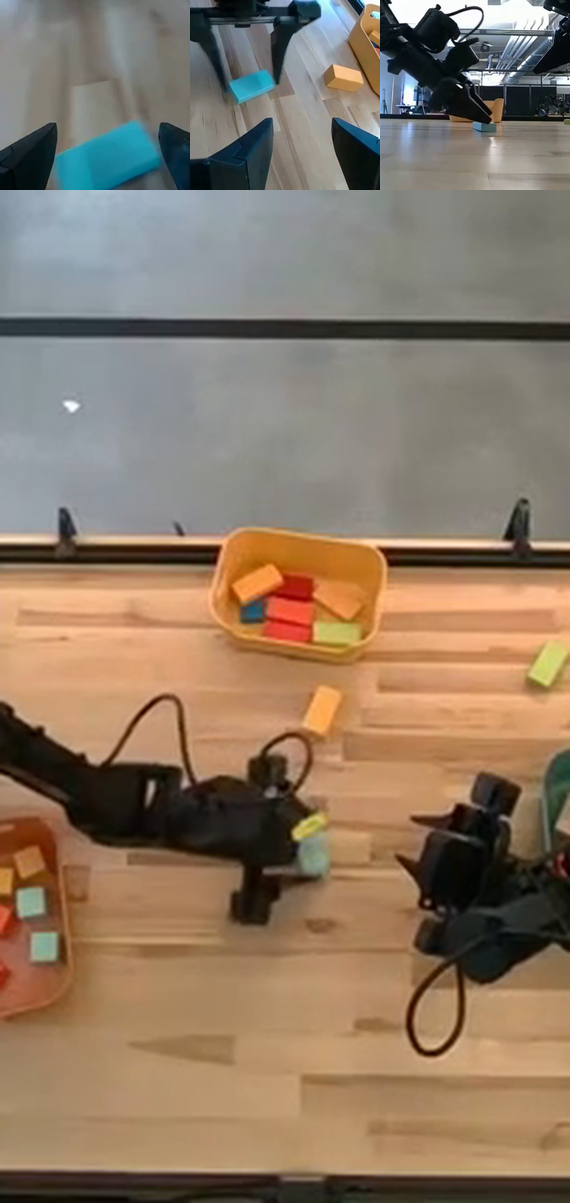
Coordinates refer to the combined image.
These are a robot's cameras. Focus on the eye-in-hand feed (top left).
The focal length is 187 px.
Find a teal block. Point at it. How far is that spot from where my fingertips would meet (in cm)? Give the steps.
Where the fingertips would meet: pixel (110, 132), depth ≈ 11.0 cm
Teal block: pixel (106, 162), depth ≈ 11.1 cm
Forward = object depth - fingertip depth = 11.1 - 11.0 = 0.1 cm
Right of the fingertips ≈ -0.2 cm
Down from the fingertips ≈ 1.8 cm
Straight-line distance = √(forward² + right² + down²) = √(0.1² + (-0.2)² + 1.8²) = 1.8 cm
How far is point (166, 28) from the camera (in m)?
0.183
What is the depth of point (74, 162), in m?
0.115
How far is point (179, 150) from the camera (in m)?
0.086
